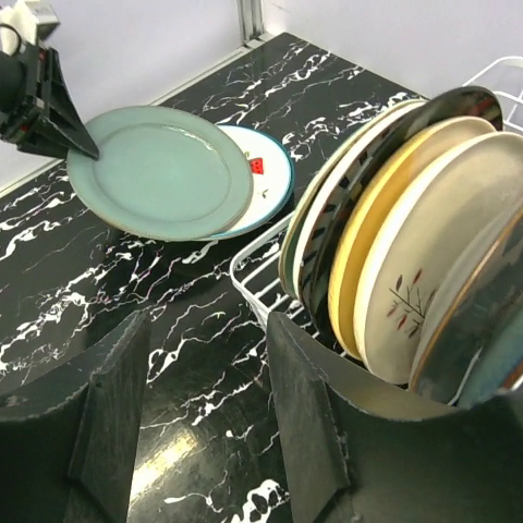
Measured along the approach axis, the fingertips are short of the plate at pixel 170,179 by 0.329 m.
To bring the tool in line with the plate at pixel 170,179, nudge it left.
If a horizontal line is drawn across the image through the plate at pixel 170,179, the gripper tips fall below it.
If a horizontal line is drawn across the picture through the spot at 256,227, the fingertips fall below it.
